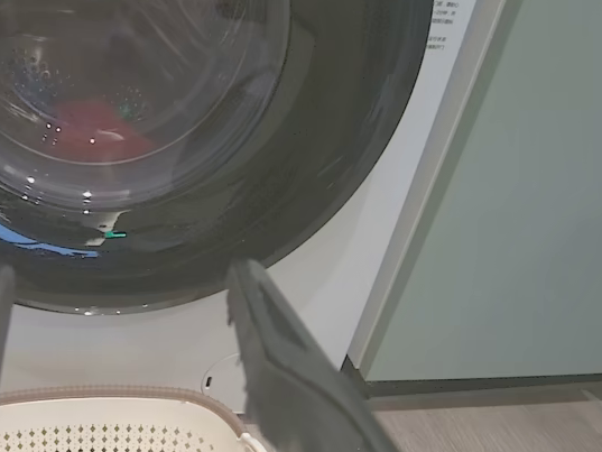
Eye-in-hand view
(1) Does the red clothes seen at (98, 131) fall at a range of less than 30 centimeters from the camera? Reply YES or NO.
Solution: NO
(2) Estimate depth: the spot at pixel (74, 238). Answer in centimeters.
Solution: 46.6 centimeters
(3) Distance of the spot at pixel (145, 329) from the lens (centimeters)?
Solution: 57.4 centimeters
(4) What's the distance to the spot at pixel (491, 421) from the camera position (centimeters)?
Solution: 85.2 centimeters
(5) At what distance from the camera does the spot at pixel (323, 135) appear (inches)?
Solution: 18.7 inches
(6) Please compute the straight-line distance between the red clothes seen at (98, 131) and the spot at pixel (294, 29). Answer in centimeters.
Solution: 18.6 centimeters
